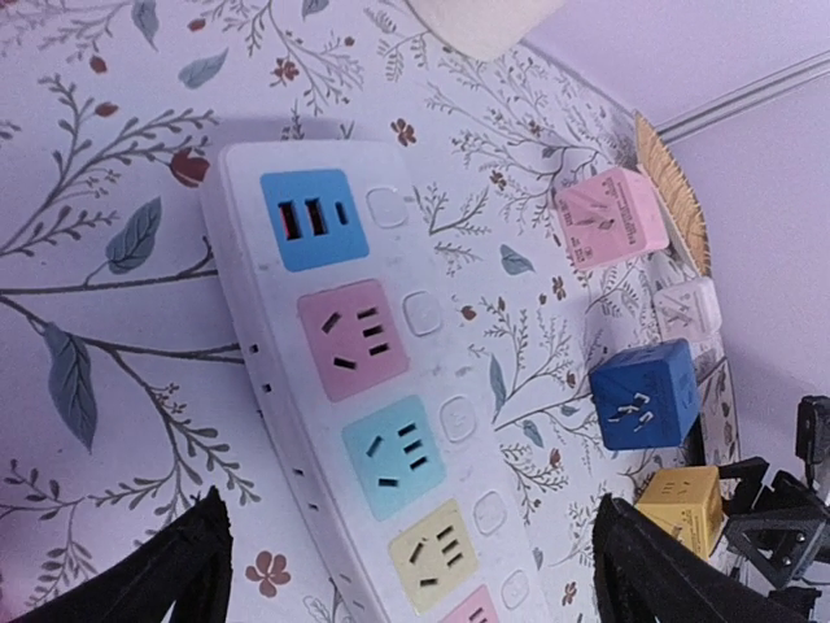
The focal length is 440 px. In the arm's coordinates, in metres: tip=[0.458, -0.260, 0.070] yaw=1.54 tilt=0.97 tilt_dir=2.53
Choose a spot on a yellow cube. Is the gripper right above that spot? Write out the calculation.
Yellow cube: at (681, 500)
Where the gripper would land: (332, 508)
Offset right in the image ≈ 0.277 m
Offset up in the image ≈ -0.036 m
Image right, in the arm's axes = (cos(yaw), sin(yaw)) = (cos(1.54), sin(1.54)) = (0.031, 1.000)
Image up, in the arm's axes = (-sin(yaw), cos(yaw)) = (-1.000, 0.031)
Move = offset right × image right + offset up × image up = 0.277 × (0.031, 1.000) + (-0.036) × (-1.000, 0.031) = (0.045, 0.276) m
Goal = tip + move = (0.458, -0.260) + (0.045, 0.276) = (0.503, 0.016) m
Distance to move = √(0.045² + 0.276²) = 0.280 m
Lined up (within 0.02 m)? 0.280 ≥ 0.02, so no
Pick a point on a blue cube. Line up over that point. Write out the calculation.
Blue cube: at (646, 399)
Where the gripper would land: (332, 508)
Offset right in the image ≈ 0.211 m
Offset up in the image ≈ 0.041 m
Image right, in the arm's axes = (cos(yaw), sin(yaw)) = (cos(1.54), sin(1.54)) = (0.031, 1.000)
Image up, in the arm's axes = (-sin(yaw), cos(yaw)) = (-1.000, 0.031)
Move = offset right × image right + offset up × image up = 0.211 × (0.031, 1.000) + 0.041 × (-1.000, 0.031) = (-0.034, 0.212) m
Goal = tip + move = (0.458, -0.260) + (-0.034, 0.212) = (0.424, -0.048) m
Distance to move = √((-0.034)² + 0.212²) = 0.215 m
Lined up to begin with (within 0.02 m)? 0.215 ≥ 0.02, so no
